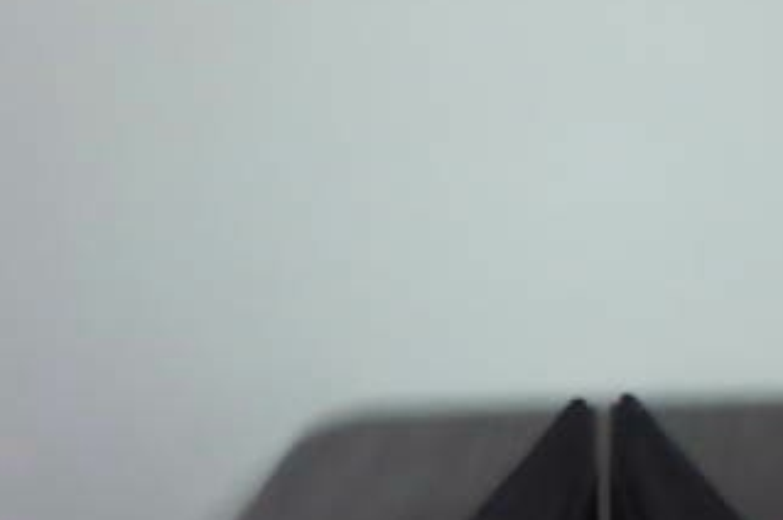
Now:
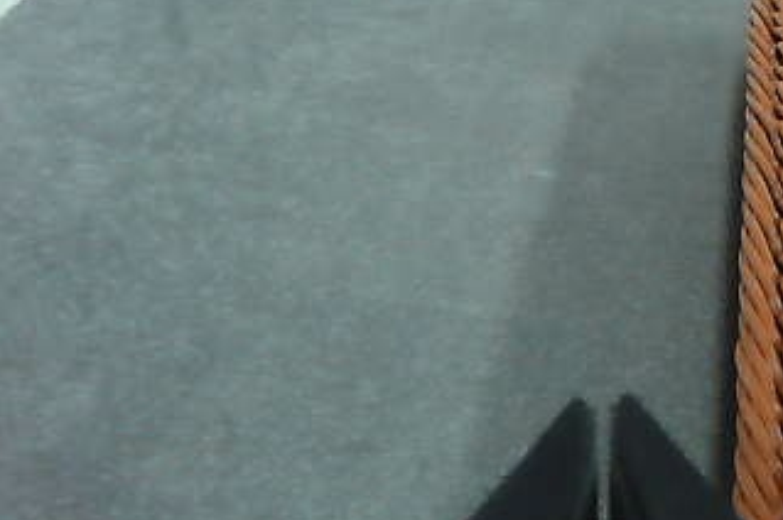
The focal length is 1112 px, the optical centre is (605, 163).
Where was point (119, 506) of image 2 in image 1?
out of view
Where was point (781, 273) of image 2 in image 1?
out of view
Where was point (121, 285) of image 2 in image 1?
out of view
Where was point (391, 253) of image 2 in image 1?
out of view
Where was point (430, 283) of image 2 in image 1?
out of view
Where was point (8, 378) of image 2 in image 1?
out of view
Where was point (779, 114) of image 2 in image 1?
out of view
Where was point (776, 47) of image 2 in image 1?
out of view
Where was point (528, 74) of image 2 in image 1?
out of view
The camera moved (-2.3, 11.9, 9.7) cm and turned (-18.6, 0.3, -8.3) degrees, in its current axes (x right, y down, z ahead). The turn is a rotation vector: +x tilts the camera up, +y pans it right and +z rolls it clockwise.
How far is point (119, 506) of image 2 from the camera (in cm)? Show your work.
Match in image 1: out of view, so can't triangulate
Depth ≈ 24.2 cm
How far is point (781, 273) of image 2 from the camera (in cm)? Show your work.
Match in image 1: out of view, so can't triangulate
Depth ≈ 24.4 cm
